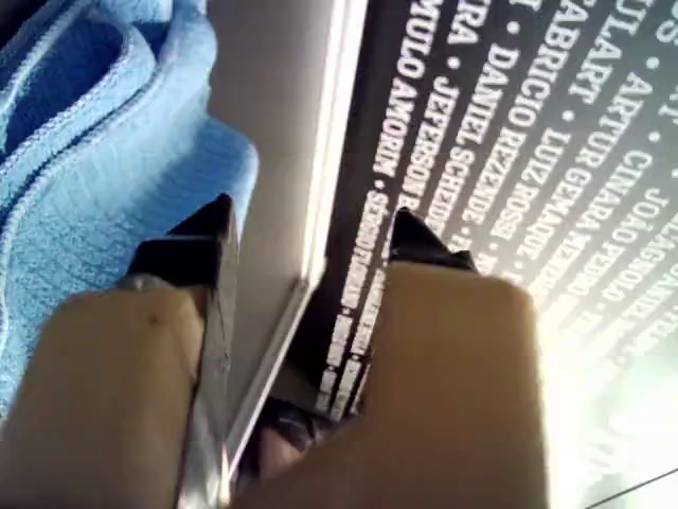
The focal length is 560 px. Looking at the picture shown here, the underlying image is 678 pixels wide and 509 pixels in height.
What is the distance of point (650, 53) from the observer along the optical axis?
507mm
